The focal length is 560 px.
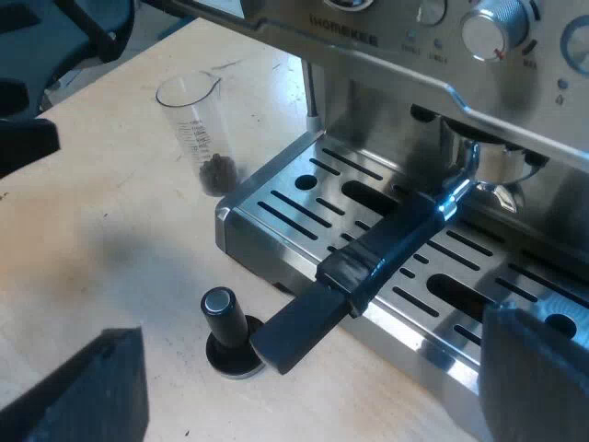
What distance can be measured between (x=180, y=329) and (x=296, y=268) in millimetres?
116

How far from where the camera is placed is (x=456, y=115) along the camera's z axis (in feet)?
0.752

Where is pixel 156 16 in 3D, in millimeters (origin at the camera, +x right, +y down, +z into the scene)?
(-646, -955, 2512)

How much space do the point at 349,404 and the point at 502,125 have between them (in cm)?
24.8

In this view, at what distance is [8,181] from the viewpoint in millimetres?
619

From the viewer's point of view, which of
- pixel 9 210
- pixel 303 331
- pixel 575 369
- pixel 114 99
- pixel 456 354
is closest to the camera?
pixel 575 369

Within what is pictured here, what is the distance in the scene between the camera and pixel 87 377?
8.5 centimetres

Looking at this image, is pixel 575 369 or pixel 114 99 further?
pixel 114 99

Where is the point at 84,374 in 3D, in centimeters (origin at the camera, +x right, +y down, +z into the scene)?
(-3.3, 2.1, 8.5)

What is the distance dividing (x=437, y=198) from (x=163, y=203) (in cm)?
33.9

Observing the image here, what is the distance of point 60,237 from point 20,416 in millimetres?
518

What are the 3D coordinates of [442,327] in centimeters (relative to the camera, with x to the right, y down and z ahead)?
(9.0, 6.2, 36.3)

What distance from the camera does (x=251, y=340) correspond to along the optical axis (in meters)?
0.260

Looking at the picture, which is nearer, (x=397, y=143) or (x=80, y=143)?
(x=397, y=143)

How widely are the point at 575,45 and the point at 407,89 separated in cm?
7.7

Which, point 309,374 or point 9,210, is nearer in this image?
point 309,374

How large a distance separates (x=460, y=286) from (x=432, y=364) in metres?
0.060

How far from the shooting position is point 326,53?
0.858 ft

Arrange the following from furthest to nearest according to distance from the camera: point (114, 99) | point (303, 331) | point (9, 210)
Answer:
1. point (114, 99)
2. point (9, 210)
3. point (303, 331)

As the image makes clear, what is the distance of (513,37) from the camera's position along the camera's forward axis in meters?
0.181

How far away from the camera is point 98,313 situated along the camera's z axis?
483 millimetres

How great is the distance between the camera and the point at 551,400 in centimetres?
8.5

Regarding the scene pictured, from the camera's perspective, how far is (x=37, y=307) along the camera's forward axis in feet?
1.631
